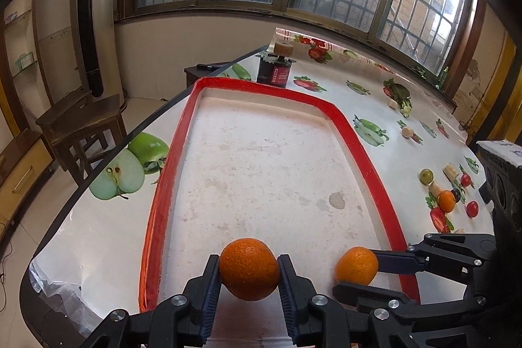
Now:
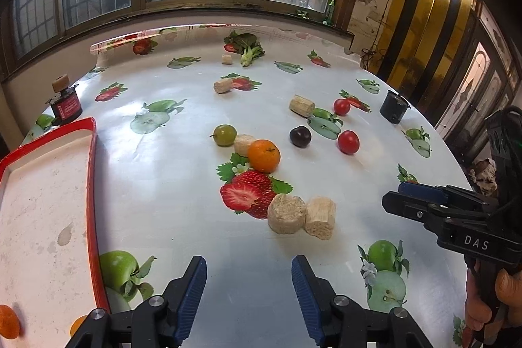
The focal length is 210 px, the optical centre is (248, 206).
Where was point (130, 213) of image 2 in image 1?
hidden
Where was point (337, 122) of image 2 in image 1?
[463, 191]
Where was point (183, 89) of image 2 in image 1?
[375, 117]
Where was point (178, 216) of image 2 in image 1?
[415, 221]
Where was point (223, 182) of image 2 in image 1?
[429, 209]
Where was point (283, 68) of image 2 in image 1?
[426, 130]
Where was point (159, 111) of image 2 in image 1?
[371, 130]
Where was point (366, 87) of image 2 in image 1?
[470, 165]
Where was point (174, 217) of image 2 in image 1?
[414, 222]
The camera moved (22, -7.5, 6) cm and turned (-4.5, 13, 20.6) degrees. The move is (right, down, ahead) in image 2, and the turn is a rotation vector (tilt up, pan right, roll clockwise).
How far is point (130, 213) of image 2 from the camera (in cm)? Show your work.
In image 1: hidden, so can't triangulate
Depth ≈ 18.1 cm
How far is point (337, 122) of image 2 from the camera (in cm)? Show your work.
In image 1: (463, 191)
Lens distortion: too large to triangulate
Depth ≈ 31.7 cm
